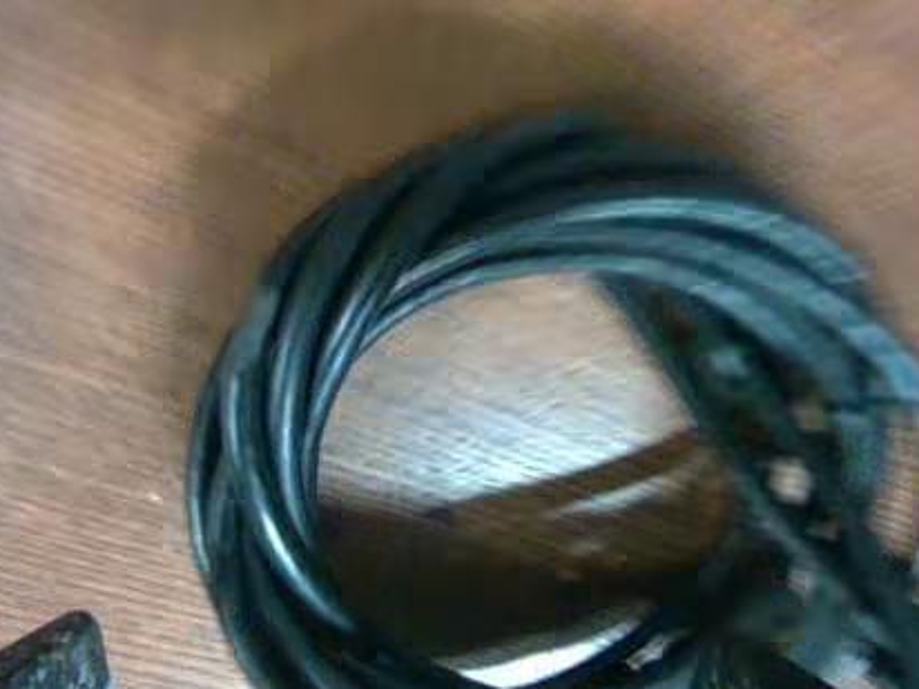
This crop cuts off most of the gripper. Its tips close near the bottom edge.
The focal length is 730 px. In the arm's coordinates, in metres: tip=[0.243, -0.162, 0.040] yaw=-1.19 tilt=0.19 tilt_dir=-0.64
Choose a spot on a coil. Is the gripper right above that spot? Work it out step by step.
Coil: pixel (246, 447)
Spot straight below the gripper: (367, 484)
Error right in the image ≈ -0.020 m
Error up in the image ≈ 0.020 m
Image right, in the arm's axes = (cos(yaw), sin(yaw)) = (cos(-1.19), sin(-1.19)) = (0.372, -0.928)
Image up, in the arm's axes = (-sin(yaw), cos(yaw)) = (0.928, 0.372)
Move = error right × image right + error up × image up = -0.020 × (0.372, -0.928) + 0.020 × (0.928, 0.372) = (0.011, 0.026) m
New position = tip + move = (0.243, -0.162) + (0.011, 0.026) = (0.254, -0.136) m
Length of the move = √(0.011² + 0.026²) = 0.028 m
Lined up (within 0.02 m)? 0.028 ≥ 0.02, so no
